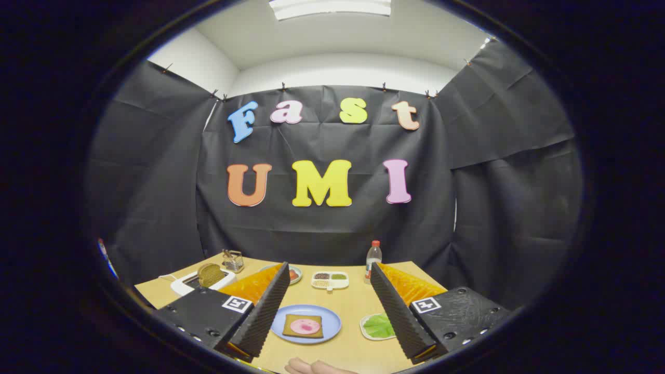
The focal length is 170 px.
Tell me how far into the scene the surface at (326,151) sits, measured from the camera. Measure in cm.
About 100.5 cm.
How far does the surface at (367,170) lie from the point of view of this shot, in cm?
Roughly 100.9 cm from the viewpoint.
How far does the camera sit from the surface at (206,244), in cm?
84.7 cm.
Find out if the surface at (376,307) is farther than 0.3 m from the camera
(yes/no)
yes
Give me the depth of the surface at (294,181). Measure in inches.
38.8 in.
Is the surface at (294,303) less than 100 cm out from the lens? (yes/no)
yes
